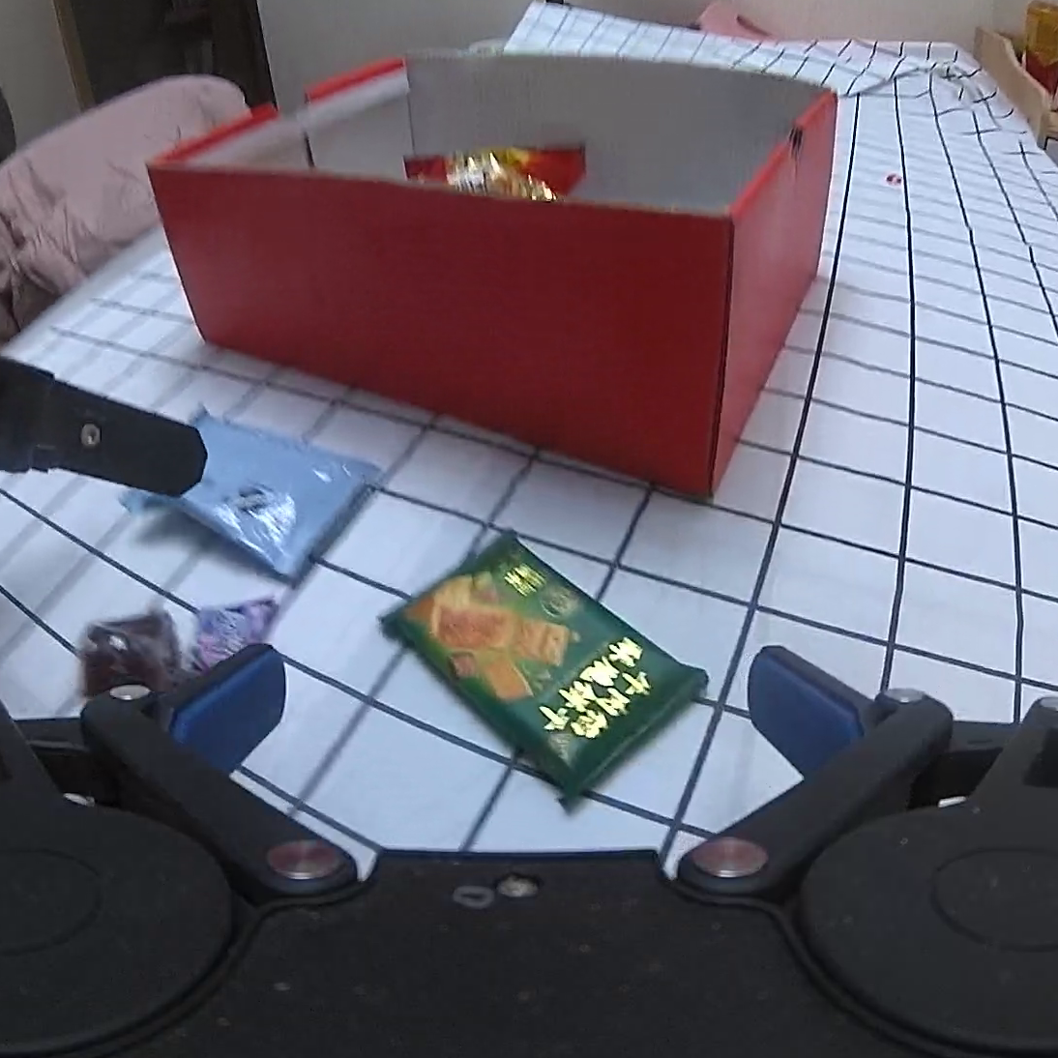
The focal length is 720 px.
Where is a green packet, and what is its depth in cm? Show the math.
Pixel: (570, 682)
Endpoints: (482, 717), (593, 599)
Apparent span = sqrt((593 - 482)^2 + (717 - 599)^2) = 162 px
Actual span ≈ 4.7 cm
Distance = focal length * actual span / apparent span = 720 * 4.7 / 162 = 20.9 cm
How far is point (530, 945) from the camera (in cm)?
4.7
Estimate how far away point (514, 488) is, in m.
0.27
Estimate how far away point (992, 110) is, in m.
0.62
